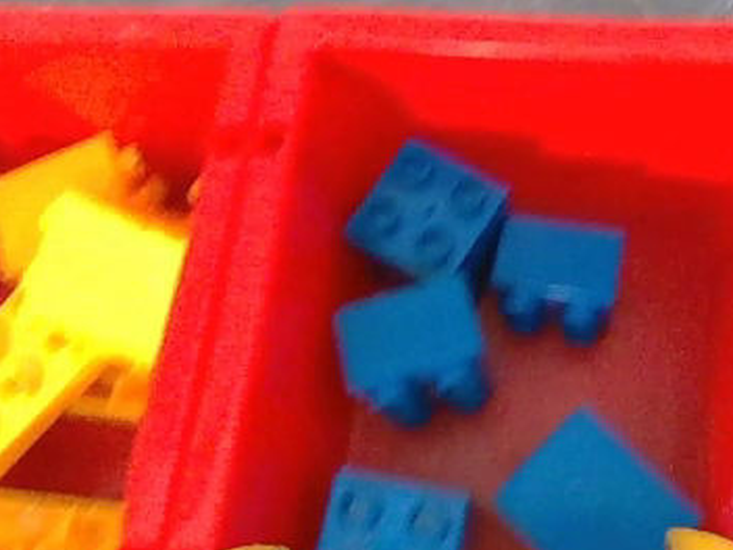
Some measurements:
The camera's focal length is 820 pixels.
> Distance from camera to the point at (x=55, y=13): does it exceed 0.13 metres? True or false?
true
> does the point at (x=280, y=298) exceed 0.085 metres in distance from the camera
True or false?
true
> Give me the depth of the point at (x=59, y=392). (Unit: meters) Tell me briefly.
Estimated at 0.220 metres.
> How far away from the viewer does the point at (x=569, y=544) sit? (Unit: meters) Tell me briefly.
Roughly 0.181 metres.
